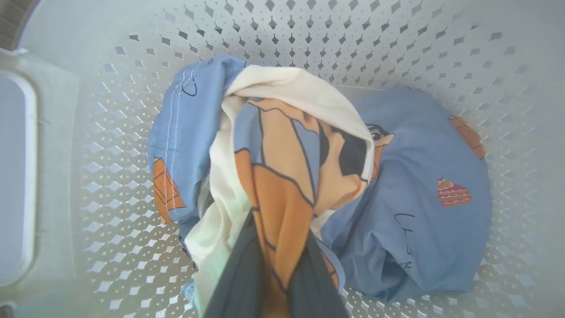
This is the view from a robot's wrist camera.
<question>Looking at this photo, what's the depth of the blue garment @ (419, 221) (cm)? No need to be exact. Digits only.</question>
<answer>13</answer>
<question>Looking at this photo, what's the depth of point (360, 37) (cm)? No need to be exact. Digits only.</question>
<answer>13</answer>
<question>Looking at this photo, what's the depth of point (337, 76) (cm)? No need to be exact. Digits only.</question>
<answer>17</answer>
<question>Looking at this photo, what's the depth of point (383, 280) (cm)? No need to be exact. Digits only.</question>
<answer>14</answer>
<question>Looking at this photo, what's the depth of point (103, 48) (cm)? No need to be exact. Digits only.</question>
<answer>12</answer>
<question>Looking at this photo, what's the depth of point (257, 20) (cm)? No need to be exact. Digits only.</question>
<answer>12</answer>
